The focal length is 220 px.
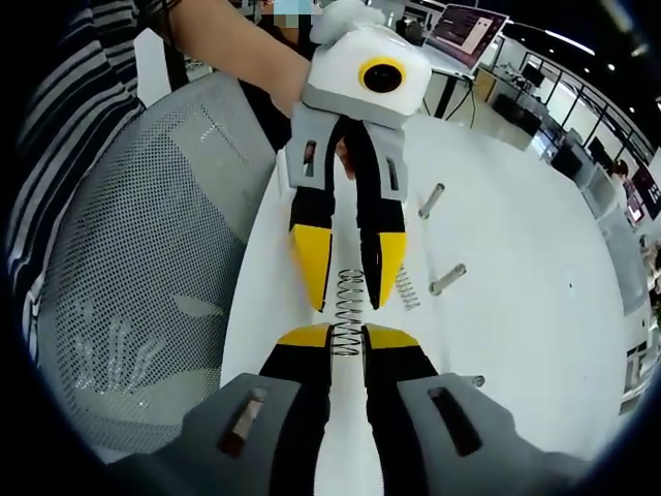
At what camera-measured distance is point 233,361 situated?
0.539 ft

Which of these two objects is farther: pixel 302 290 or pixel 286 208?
pixel 286 208

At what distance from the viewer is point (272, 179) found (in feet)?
1.006

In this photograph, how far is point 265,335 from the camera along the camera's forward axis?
0.607 ft

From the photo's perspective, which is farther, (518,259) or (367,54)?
(518,259)

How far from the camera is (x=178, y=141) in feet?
0.551

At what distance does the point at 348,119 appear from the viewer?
140 millimetres

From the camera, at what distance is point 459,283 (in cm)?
24.2

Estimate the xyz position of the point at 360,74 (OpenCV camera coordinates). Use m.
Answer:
(0.012, -0.093, 0.100)

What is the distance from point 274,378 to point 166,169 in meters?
0.217

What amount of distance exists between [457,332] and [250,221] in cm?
29.5

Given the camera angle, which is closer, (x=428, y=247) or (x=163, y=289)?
(x=163, y=289)

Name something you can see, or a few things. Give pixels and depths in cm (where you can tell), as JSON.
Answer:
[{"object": "pin", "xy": [448, 278], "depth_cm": 19.7}, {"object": "grey mesh chair", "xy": [133, 258]}]

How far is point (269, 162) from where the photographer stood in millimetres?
322

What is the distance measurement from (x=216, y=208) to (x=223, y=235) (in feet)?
0.109

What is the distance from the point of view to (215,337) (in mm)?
194

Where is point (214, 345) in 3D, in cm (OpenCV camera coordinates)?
(-13.7, 11.7, 18.8)

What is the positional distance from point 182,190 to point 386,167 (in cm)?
19.9
